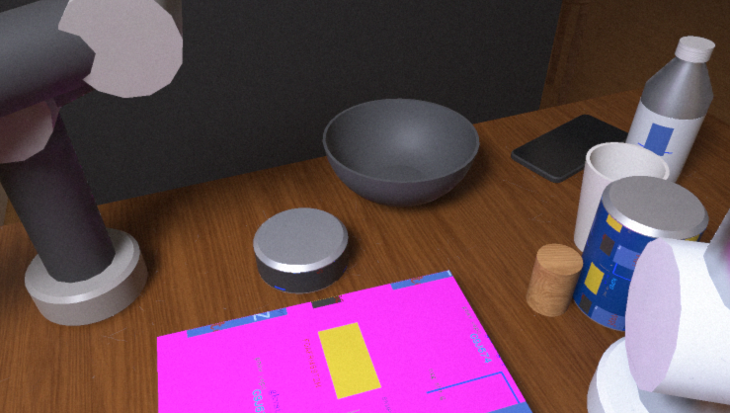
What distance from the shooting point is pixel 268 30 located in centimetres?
81.4

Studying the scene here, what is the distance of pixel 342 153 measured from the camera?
618mm

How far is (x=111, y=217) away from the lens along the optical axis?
0.58 metres

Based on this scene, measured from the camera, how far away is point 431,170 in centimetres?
63.0

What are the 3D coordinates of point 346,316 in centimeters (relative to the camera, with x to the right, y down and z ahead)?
(-1.5, 8.8, 44.6)

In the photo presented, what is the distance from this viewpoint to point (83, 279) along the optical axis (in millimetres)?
462

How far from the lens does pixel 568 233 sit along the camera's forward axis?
0.56 metres

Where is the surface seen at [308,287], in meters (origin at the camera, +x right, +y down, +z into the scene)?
(-0.049, 0.070, 0.487)

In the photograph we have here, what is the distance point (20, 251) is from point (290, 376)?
320 mm

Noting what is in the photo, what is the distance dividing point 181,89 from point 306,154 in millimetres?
235

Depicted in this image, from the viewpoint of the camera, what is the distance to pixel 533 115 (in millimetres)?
735

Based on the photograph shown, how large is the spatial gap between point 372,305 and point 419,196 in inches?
5.13

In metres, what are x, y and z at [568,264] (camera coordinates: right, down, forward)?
(0.164, 0.047, 0.452)

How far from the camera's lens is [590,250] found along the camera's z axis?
448mm

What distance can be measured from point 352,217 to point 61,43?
31.3 centimetres

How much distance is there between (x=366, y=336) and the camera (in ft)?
1.41

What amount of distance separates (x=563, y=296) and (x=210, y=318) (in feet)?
0.96
